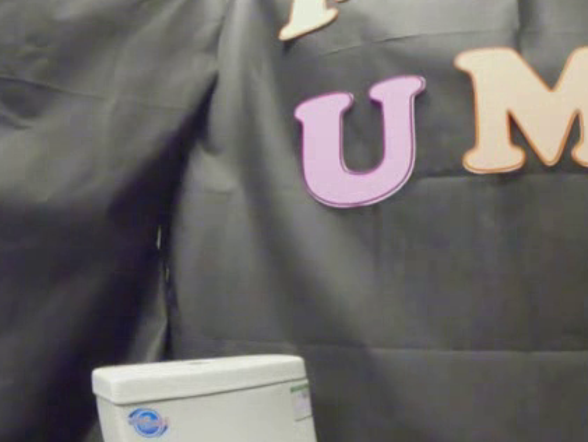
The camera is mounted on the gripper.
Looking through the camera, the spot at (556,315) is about 0.687 m away.
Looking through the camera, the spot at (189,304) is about 1.053 m away.
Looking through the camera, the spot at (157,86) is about 1.089 m away.
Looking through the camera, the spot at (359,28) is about 1.043 m away.
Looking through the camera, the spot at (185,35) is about 1.182 m away.
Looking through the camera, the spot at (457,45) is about 0.885 m away.
